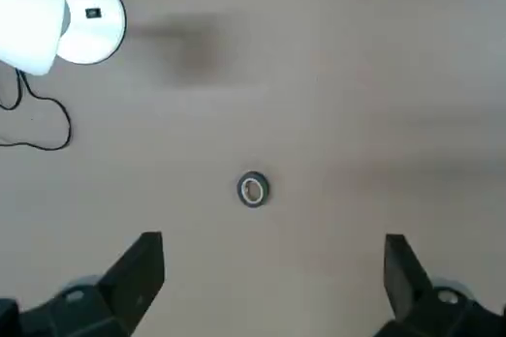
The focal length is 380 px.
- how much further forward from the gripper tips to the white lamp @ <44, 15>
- ~18.3 cm
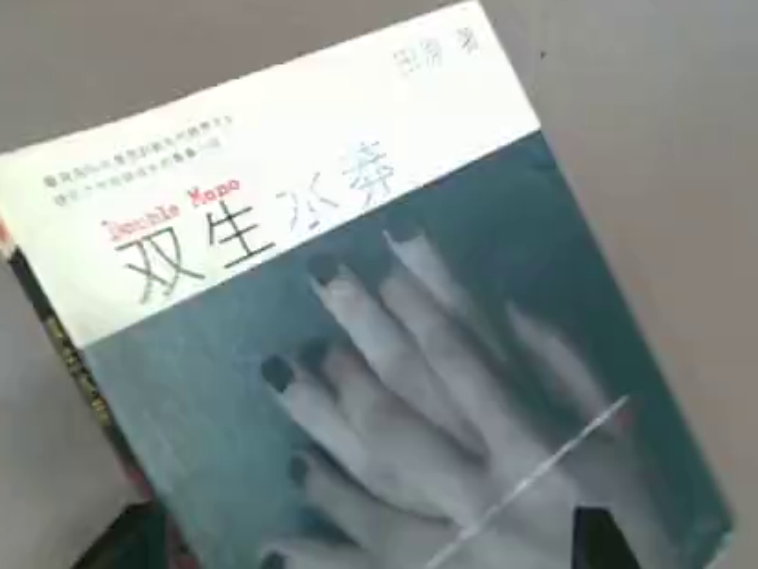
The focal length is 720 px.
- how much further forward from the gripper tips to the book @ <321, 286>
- ~5.0 cm
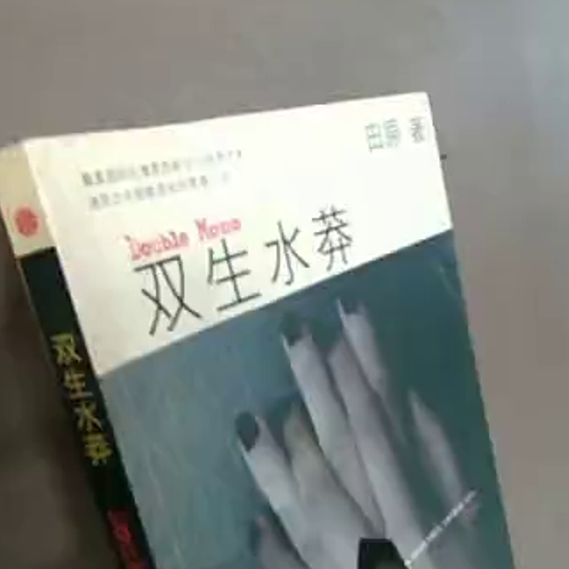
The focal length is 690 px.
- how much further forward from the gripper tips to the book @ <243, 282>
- ~2.9 cm
